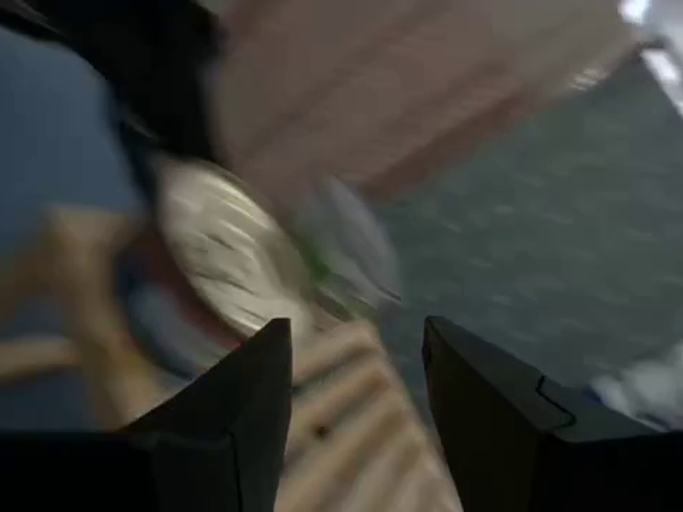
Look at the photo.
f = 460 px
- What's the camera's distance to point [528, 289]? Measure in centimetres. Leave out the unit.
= 166.0
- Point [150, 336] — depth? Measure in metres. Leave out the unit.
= 0.182
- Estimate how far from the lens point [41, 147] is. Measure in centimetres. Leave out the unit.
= 40.3
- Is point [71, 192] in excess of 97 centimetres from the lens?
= nope
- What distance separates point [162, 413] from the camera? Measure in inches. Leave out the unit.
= 2.4
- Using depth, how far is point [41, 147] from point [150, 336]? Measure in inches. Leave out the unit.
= 12.7
